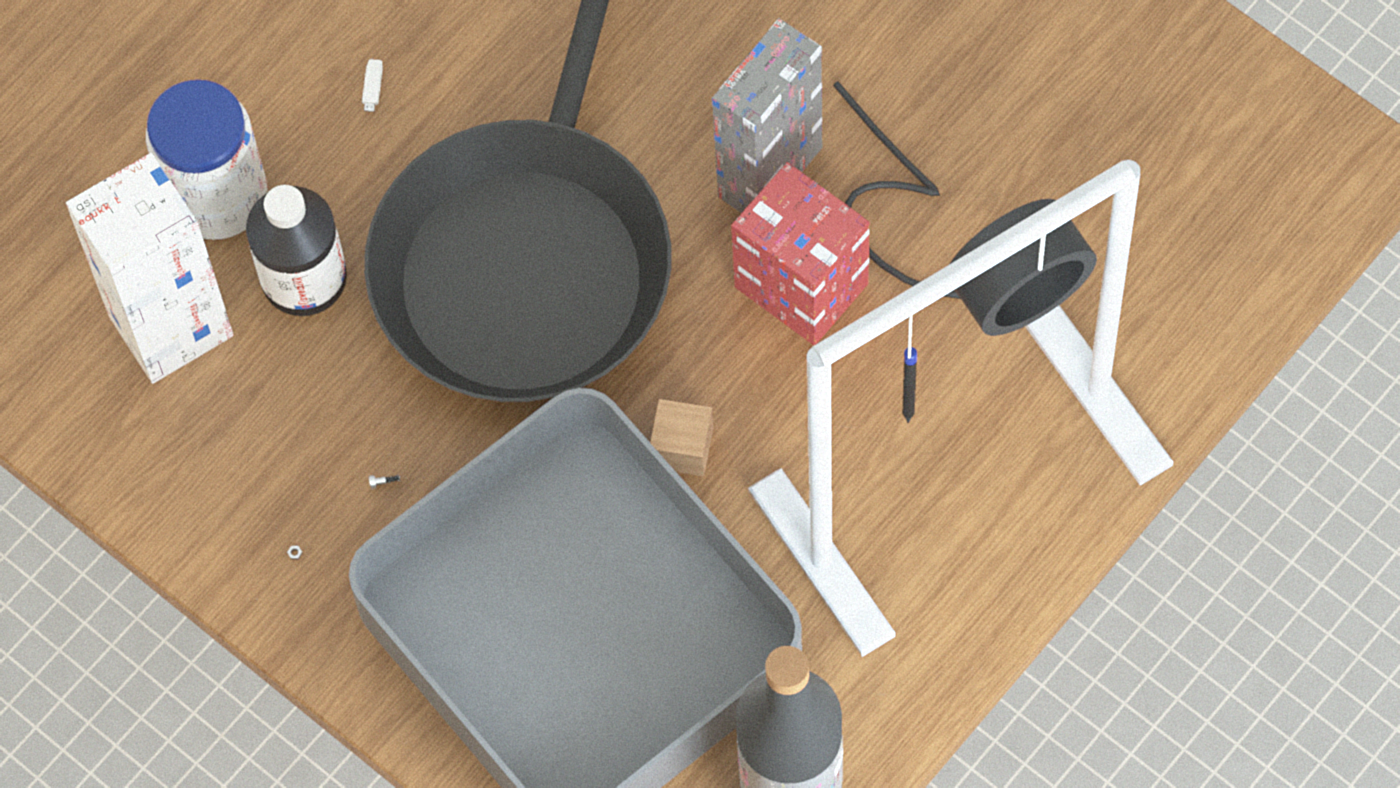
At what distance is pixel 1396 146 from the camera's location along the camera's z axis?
142.80 inches

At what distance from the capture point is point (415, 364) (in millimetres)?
3532

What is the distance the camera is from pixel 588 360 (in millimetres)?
3574

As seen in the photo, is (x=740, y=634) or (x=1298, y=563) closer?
(x=740, y=634)

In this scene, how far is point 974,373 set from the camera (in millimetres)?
3565

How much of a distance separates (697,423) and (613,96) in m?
0.31

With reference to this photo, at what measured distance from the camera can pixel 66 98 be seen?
12.062 feet

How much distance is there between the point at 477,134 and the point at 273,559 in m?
0.38

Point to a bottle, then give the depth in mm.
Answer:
(789, 727), 3224 mm

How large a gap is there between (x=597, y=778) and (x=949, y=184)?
1.840 feet

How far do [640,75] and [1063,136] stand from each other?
342 mm

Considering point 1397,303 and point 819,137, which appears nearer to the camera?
point 819,137

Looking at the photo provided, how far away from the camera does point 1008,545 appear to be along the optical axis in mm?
3511

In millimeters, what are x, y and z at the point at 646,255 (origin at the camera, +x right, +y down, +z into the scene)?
(-42, -109, 3592)

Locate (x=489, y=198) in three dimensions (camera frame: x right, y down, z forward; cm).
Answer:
(-16.7, -15.5, 362.8)

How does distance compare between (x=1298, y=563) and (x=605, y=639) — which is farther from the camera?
(x=1298, y=563)

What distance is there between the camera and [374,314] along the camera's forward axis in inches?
139.73

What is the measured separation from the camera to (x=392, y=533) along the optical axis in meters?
3.47
